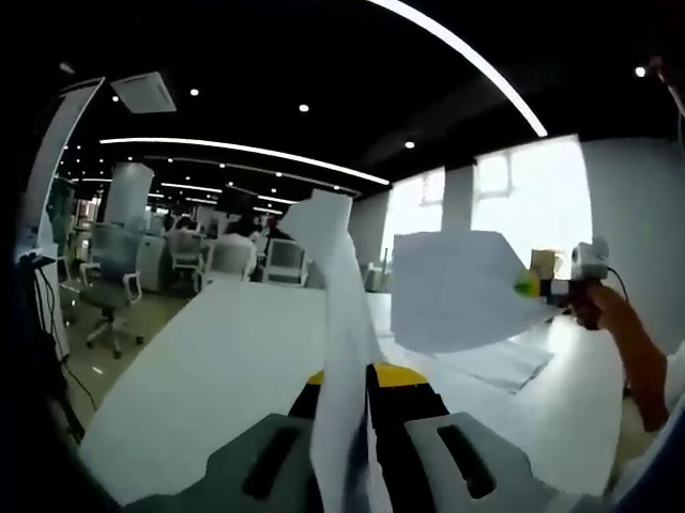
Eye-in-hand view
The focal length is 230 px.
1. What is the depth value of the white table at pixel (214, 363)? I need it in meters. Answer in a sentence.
Relative to the camera, the white table at pixel (214, 363) sits at a depth of 0.26 m.
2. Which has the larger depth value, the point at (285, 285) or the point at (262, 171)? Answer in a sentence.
Checking the point at (285, 285) against the point at (262, 171), the farther from the camera turns out to be the point at (262, 171).
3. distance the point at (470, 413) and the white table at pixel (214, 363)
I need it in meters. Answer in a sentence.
The direct distance between the point at (470, 413) and the white table at pixel (214, 363) works out to 0.38 m.
